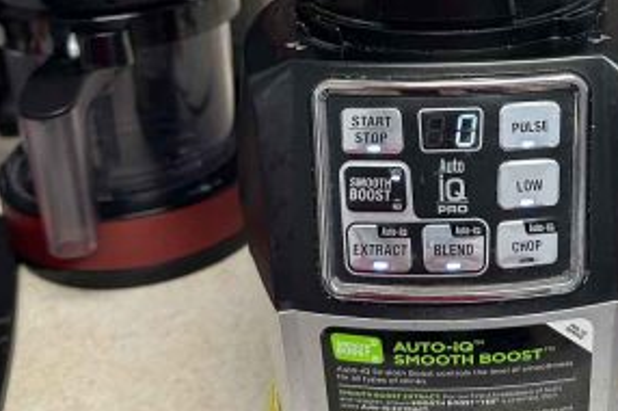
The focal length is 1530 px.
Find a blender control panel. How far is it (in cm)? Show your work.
Pixel: (450, 187)
Endpoints: (318, 193), (582, 182)
Span in pixels = √((582 − 318)² + (193 − 182)²) = 264 px
True span ≈ 9.7 cm
Depth = focal length × true span / span in pixels = 1530 × 9.7 / 264 = 56.2 cm
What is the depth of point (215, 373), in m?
0.76
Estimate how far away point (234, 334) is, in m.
0.79
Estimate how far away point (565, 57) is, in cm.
55.7
